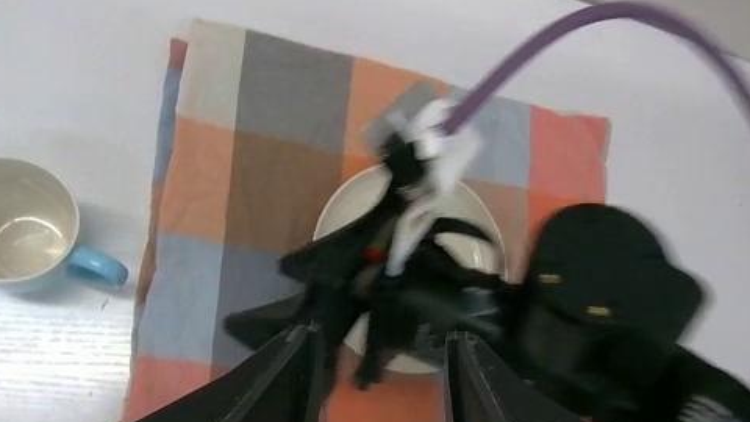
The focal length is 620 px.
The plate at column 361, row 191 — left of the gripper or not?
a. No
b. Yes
b.
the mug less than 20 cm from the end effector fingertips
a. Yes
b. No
b.
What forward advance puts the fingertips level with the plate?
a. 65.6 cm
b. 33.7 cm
b.
